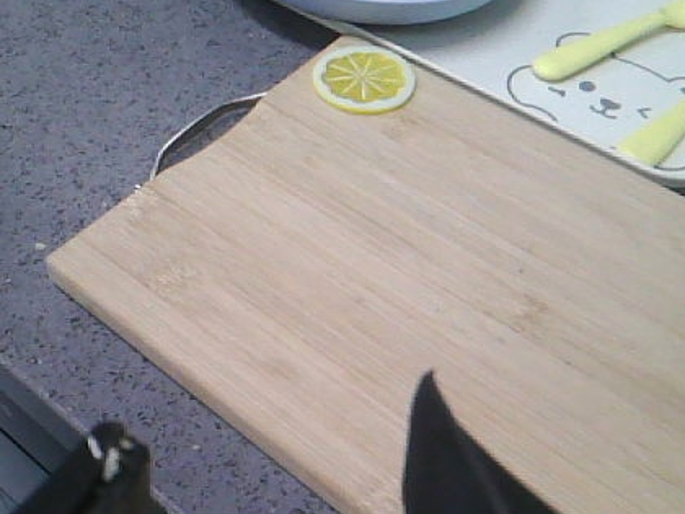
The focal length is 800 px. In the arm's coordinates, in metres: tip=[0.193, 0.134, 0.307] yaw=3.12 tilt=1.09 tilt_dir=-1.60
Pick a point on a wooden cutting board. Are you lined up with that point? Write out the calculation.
Wooden cutting board: pixel (328, 257)
Going straight down, the gripper lands: below the picture
Error right in the picture ≈ 0.031 m
Error up in the picture ≈ 0.197 m
Picture right, in the arm's axes = (cos(yaw), sin(yaw)) = (cos(3.12), sin(3.12)) = (-1.000, 0.022)
Picture up, in the arm's axes = (-sin(yaw), cos(yaw)) = (-0.022, -1.000)
Move = error right × picture right + error up × picture up = 0.031 × (-1.000, 0.022) + 0.197 × (-0.022, -1.000) = (-0.035, -0.196) m
Target = tip + move = (0.193, 0.134) + (-0.035, -0.196) = (0.158, -0.062) m
Length of the move = √((-0.035)² + (-0.196)²) = 0.199 m
Lined up (within 0.02 m)? 0.199 ≥ 0.02, so no
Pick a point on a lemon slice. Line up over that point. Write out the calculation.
Lemon slice: pixel (364, 79)
Going straight down, the gripper lands: below the picture
Error right in the picture ≈ 0.058 m
Error up in the picture ≈ 0.323 m
Picture right, in the arm's axes = (cos(yaw), sin(yaw)) = (cos(3.12), sin(3.12)) = (-1.000, 0.022)
Picture up, in the arm's axes = (-sin(yaw), cos(yaw)) = (-0.022, -1.000)
Move = error right × picture right + error up × picture up = 0.058 × (-1.000, 0.022) + 0.323 × (-0.022, -1.000) = (-0.065, -0.322) m
Target = tip + move = (0.193, 0.134) + (-0.065, -0.322) = (0.128, -0.188) m
Length of the move = √((-0.065)² + (-0.322)²) = 0.328 m
Lined up before moving (within 0.02 m)? 0.328 ≥ 0.02, so no
